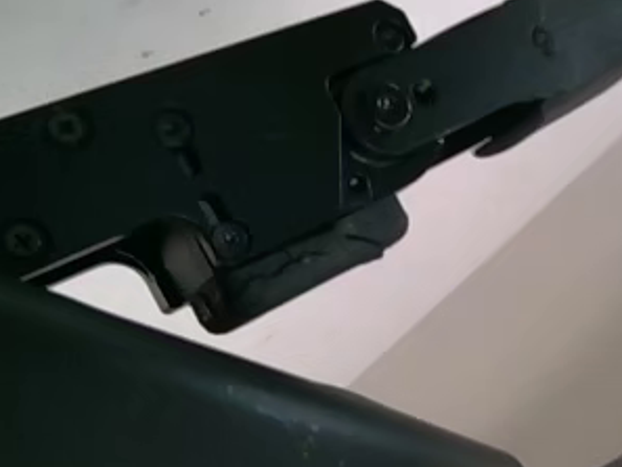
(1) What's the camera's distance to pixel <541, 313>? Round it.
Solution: The camera is 104cm from pixel <541, 313>.
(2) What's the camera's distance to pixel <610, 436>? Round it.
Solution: The camera is 100cm from pixel <610, 436>.
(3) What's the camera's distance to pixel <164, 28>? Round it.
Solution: The camera is 32cm from pixel <164, 28>.
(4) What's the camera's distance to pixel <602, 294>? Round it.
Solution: The camera is 106cm from pixel <602, 294>.
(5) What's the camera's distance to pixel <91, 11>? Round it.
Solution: The camera is 29cm from pixel <91, 11>.
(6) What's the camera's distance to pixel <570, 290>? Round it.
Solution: The camera is 105cm from pixel <570, 290>.
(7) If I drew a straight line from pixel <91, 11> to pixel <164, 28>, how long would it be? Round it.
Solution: roughly 3cm
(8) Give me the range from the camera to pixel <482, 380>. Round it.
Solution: The camera is 103cm from pixel <482, 380>.
